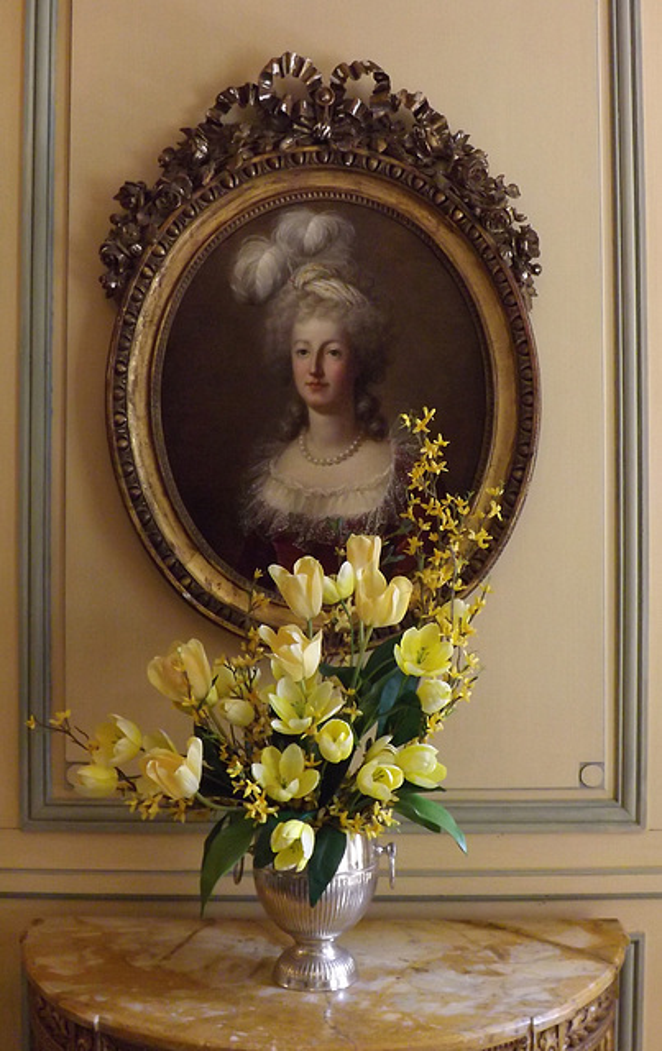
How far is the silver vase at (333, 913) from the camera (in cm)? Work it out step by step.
Opposite edges: (347, 838), (347, 987)
Physical span ≈ 21.8 cm
Span in pixels = 987 − 838 = 149 px
Focal length ≈ 1080 px
Depth = focal length × physical span ÷ span in pixels = 1080 × 21.8 ÷ 149 = 158.0 cm
